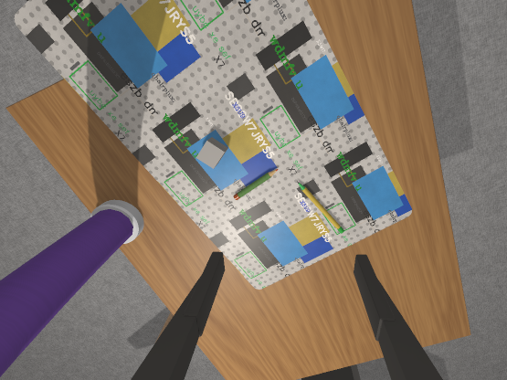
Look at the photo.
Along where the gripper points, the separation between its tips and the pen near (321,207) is 28.3 centimetres.
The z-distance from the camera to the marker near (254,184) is 40.7 centimetres.
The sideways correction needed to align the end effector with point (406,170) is 21.4 centimetres to the right.
